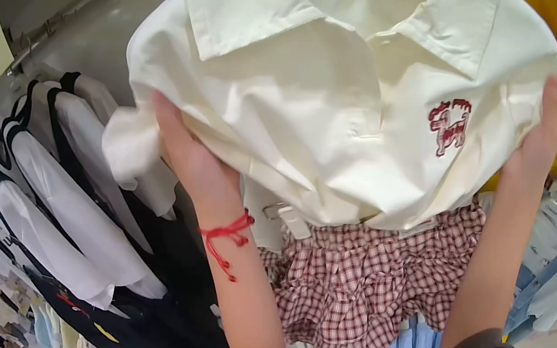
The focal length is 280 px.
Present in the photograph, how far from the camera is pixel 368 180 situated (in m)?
0.218

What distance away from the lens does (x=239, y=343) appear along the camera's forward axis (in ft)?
0.874

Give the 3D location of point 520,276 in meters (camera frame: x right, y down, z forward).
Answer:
(0.601, 0.236, 0.463)

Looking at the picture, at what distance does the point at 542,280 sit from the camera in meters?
0.403

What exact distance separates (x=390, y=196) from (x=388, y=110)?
7.0 centimetres

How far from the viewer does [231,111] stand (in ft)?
0.602

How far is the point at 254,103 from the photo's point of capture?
18.5 cm

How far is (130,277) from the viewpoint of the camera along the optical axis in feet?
0.997

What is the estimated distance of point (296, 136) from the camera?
0.679 feet

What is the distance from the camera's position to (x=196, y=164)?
20.6 centimetres

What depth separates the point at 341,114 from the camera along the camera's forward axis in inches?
8.04

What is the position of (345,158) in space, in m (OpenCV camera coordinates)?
(0.053, -0.013, 0.221)

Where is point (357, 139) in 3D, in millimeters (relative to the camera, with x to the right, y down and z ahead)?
(61, -28, 213)
